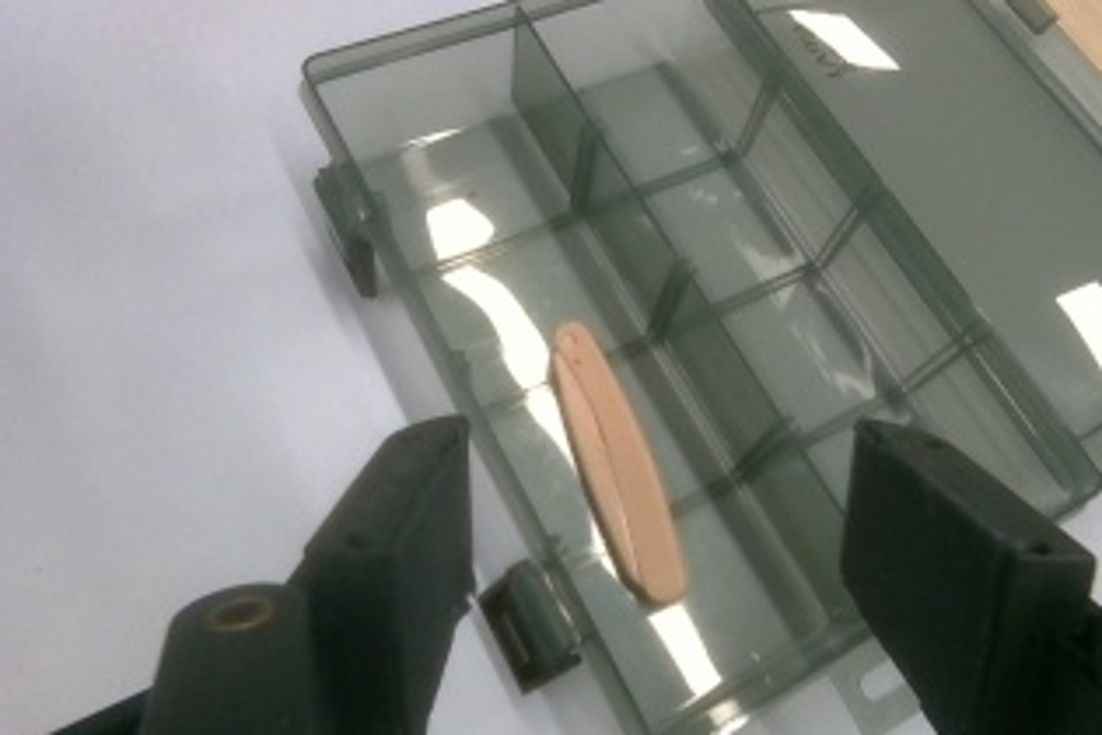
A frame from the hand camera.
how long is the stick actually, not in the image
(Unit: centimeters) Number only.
8.2
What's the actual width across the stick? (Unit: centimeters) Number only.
1.9
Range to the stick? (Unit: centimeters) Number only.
20.1
